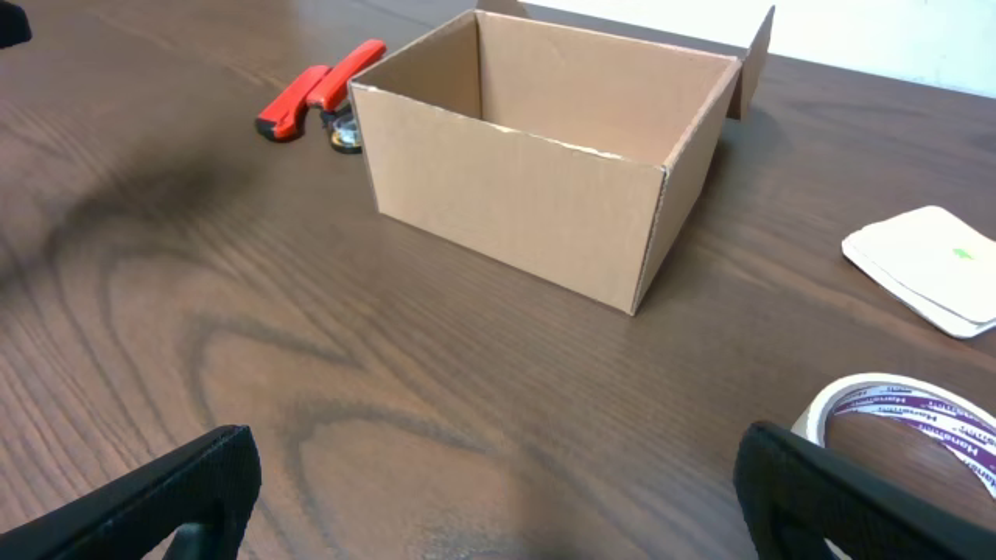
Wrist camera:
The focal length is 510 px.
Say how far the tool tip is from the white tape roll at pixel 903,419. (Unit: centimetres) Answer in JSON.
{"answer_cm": 24.6}
